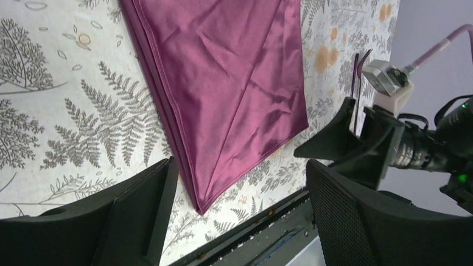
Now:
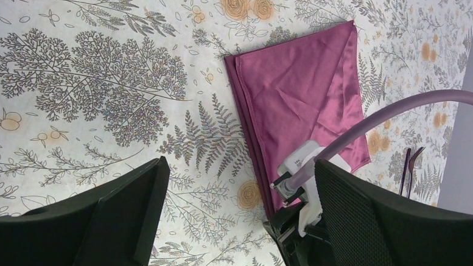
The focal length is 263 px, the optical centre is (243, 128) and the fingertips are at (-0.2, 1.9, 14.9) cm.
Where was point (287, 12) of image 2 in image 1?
out of view
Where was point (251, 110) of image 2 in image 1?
[157, 60]
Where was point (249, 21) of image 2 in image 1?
out of view
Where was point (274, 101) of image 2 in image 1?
[194, 50]
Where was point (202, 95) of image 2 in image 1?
[82, 70]
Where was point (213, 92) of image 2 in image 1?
[98, 60]
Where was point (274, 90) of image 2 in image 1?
[195, 34]
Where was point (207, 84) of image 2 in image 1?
[84, 52]
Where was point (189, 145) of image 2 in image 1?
[90, 143]
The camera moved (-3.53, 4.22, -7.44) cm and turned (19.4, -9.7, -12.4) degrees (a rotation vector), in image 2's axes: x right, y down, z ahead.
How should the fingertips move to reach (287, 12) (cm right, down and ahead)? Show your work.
Match in image 1: out of view, so can't triangulate
Depth ≈ 34.8 cm
Right of the camera = (x - centre x) * depth / focal length = (287 - 243) * 34.8 / 263 = 5.8 cm
Down from the camera = (y - centre y) * depth / focal length = (12 - 128) * 34.8 / 263 = -15.3 cm
From the fingertips = (right, down, depth) - fingertips = (5.8, -15.3, 34.8) - (-0.2, 1.9, 14.9) = (6.0, -17.2, 19.9) cm
Between the fingers? no
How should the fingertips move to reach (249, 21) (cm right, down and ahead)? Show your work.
Match in image 1: out of view, so can't triangulate
Depth ≈ 31.7 cm
Right of the camera = (x - centre x) * depth / focal length = (249 - 243) * 31.7 / 263 = 0.7 cm
Down from the camera = (y - centre y) * depth / focal length = (21 - 128) * 31.7 / 263 = -12.9 cm
From the fingertips = (right, down, depth) - fingertips = (0.7, -12.9, 31.7) - (-0.2, 1.9, 14.9) = (0.9, -14.8, 16.8) cm
Between the fingers? no
